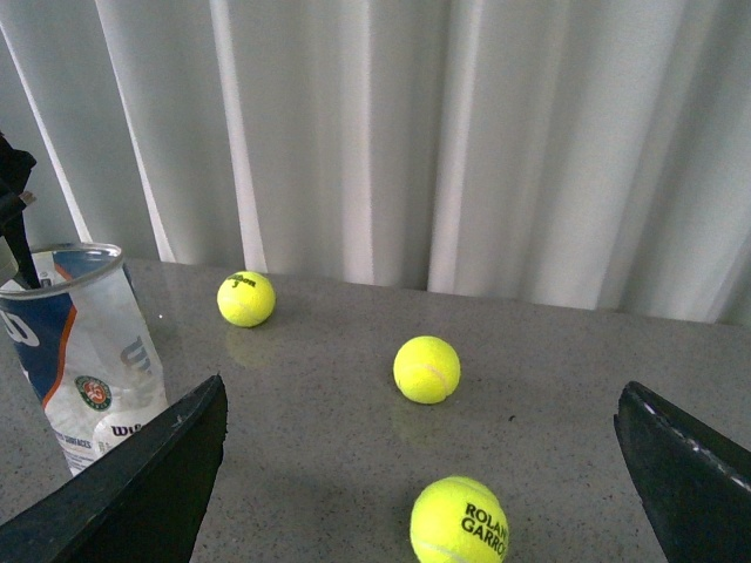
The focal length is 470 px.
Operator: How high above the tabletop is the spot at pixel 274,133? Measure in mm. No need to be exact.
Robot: Approx. 207 millimeters.
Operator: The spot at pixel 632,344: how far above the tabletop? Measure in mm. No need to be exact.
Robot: Approx. 0 millimeters.
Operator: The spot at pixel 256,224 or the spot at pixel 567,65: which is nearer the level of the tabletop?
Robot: The spot at pixel 256,224.
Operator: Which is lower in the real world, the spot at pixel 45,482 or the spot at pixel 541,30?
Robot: The spot at pixel 45,482.
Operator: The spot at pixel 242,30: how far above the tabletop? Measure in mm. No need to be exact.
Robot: Approx. 325 millimeters.
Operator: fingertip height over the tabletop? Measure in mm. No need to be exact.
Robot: Approx. 277 millimeters.
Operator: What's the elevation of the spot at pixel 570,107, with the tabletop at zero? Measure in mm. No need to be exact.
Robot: Approx. 258 millimeters.
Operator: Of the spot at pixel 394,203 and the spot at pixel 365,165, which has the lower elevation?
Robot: The spot at pixel 394,203.
